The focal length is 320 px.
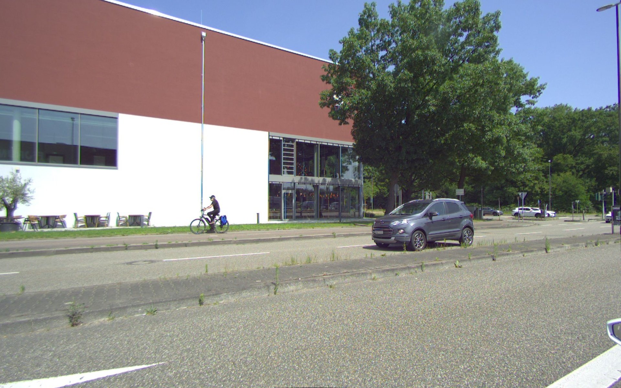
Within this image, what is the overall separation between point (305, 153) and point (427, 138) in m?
14.5

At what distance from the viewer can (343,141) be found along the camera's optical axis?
3057 centimetres

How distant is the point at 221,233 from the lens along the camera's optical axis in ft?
47.2

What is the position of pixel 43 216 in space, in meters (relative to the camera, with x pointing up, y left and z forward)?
(-1.15, 16.16, 19.10)

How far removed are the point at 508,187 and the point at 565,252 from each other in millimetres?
70080

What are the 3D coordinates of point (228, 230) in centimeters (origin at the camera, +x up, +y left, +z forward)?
(-159, 411, 1557)

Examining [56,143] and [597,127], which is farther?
[597,127]

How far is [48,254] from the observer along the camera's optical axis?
9.72m

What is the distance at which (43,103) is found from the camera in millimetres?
19080

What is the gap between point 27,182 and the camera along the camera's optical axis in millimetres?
18724

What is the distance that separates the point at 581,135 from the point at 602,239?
83902 mm

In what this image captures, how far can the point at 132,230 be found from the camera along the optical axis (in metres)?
14.3

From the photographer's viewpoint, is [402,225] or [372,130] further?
[372,130]

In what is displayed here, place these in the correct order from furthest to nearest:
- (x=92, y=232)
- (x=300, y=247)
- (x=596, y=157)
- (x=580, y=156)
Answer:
(x=580, y=156) → (x=596, y=157) → (x=92, y=232) → (x=300, y=247)

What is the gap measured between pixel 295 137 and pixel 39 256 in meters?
20.8

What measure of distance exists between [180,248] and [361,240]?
22.3 ft

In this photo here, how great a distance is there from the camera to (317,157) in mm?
29075

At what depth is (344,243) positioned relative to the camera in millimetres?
11503

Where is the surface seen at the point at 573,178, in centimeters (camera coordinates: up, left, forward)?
(334, -5120, 6250)

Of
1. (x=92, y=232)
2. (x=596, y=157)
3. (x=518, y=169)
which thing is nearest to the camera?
(x=92, y=232)

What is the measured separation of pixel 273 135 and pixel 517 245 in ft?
68.7

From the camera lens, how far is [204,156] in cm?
2396

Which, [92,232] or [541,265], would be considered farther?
[92,232]
